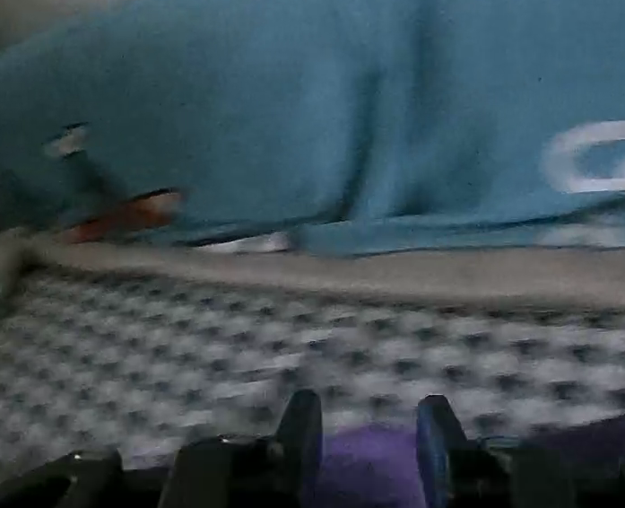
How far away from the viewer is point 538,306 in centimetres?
28.0

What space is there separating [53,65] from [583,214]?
0.40 meters

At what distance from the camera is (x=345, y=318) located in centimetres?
33.0

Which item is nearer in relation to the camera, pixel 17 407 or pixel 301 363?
pixel 301 363

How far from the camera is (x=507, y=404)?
0.25m

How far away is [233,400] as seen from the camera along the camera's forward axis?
0.30 metres

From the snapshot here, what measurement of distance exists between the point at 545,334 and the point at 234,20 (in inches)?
9.69

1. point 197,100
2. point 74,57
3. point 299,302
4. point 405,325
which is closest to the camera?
point 405,325

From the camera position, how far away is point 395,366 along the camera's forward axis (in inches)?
11.36

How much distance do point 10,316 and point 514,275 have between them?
1.173 feet

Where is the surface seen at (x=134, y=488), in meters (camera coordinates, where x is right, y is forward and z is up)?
(-0.024, 0.085, -0.031)

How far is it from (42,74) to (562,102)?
39.9cm

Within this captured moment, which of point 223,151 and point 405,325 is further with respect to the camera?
point 223,151

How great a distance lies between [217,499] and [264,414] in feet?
0.70

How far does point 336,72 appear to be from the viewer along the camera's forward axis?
1.117 feet

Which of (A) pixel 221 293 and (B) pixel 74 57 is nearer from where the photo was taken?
(A) pixel 221 293

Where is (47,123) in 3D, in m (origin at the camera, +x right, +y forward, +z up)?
(-0.216, 0.506, 0.105)

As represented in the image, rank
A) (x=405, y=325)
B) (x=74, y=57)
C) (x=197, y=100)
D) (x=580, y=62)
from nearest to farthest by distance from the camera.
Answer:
(x=580, y=62) < (x=405, y=325) < (x=197, y=100) < (x=74, y=57)

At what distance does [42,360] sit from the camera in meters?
0.40

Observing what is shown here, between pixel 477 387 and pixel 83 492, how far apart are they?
8.17 inches

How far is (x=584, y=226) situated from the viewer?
284 mm

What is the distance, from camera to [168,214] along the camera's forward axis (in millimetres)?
453

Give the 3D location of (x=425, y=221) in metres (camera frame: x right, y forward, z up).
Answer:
(0.057, 0.334, 0.017)
